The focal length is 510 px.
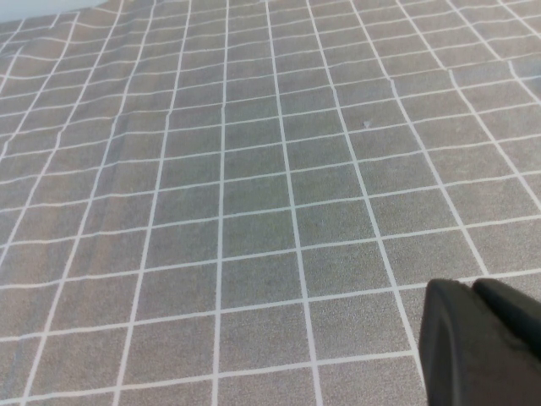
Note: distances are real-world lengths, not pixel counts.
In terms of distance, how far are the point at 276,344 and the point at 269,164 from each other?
0.17 m

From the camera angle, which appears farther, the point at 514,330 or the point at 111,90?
the point at 111,90

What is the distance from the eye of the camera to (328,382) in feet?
0.88

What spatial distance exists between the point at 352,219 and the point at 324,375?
121 millimetres

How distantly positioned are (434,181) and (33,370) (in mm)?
290

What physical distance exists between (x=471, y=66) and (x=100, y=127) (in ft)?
1.17

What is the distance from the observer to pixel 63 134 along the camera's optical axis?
49.4 cm

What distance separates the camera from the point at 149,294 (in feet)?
1.07

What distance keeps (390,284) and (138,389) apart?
156 millimetres

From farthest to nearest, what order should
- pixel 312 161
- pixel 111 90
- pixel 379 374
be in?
1. pixel 111 90
2. pixel 312 161
3. pixel 379 374

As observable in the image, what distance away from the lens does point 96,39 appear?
2.151ft

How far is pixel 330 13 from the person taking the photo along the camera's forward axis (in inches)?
24.50

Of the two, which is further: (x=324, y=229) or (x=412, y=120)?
(x=412, y=120)

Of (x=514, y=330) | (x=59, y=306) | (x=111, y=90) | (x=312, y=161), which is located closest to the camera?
(x=514, y=330)

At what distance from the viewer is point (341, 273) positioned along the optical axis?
32.0 cm

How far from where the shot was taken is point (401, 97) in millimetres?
463

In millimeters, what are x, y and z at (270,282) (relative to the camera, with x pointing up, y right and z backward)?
(-43, 2, -322)

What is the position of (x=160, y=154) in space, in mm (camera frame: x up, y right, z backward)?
(52, -93, -445)

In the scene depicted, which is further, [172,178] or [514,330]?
[172,178]

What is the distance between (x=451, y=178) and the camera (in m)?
0.37

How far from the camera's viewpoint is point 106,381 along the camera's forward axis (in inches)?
11.23

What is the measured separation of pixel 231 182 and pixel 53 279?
14.5cm

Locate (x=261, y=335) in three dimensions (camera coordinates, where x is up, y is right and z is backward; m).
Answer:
(-0.069, -0.003, -0.294)
